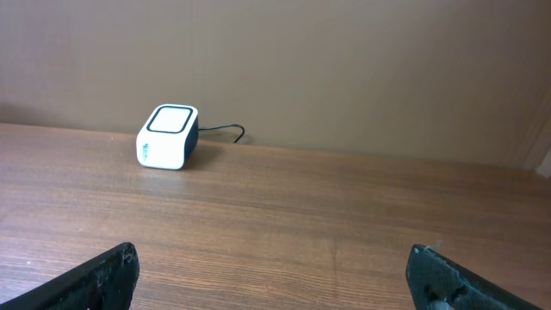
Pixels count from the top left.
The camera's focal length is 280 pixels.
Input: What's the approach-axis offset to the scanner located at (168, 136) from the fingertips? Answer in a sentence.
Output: The along-axis distance from the fingertips to the scanner located at (168, 136) works out to 39.1cm.
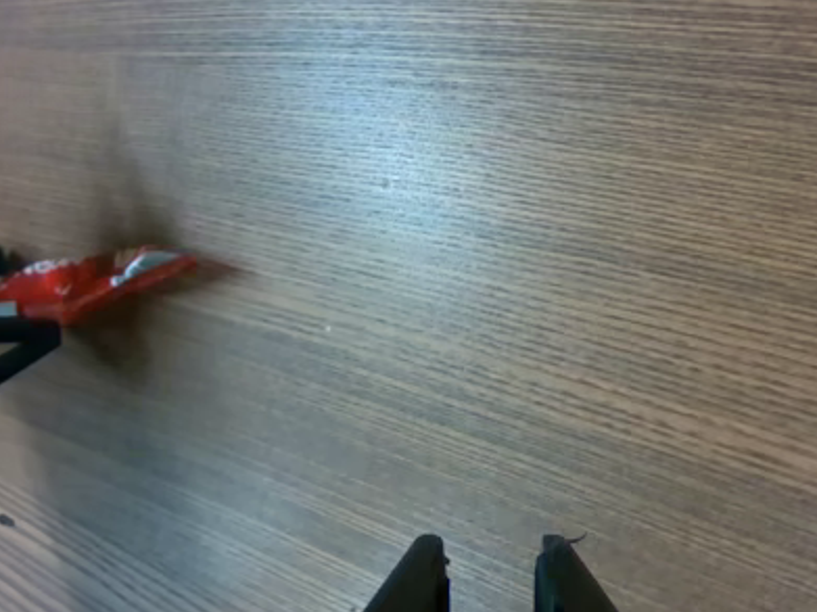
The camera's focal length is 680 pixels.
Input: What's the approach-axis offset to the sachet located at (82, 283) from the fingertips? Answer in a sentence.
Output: The along-axis distance from the fingertips to the sachet located at (82, 283) works out to 19.6cm.
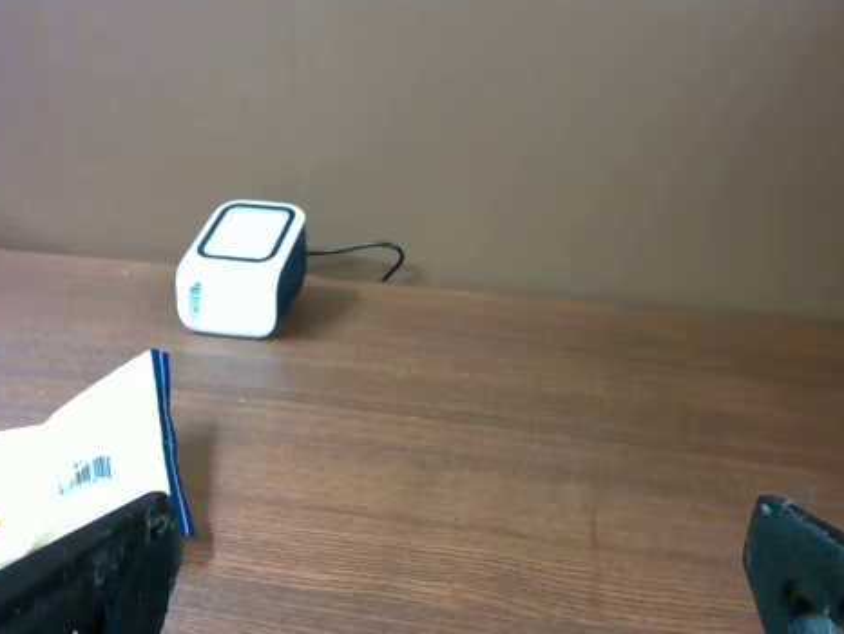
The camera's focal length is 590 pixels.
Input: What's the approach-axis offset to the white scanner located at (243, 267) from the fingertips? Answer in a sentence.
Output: The along-axis distance from the fingertips to the white scanner located at (243, 267) works out to 39.2cm.
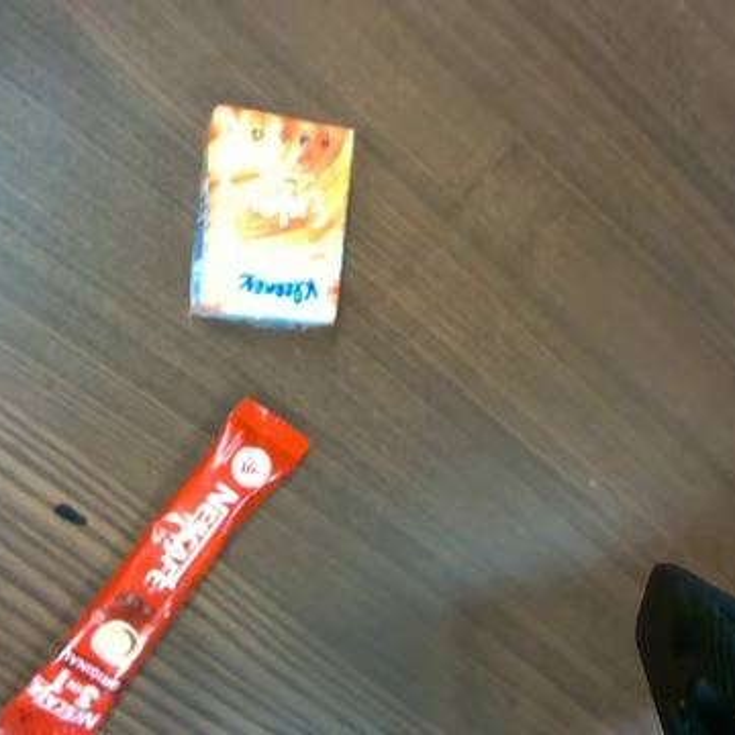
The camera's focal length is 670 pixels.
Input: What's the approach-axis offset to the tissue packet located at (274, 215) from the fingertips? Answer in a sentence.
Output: The along-axis distance from the fingertips to the tissue packet located at (274, 215) works out to 16.8cm.
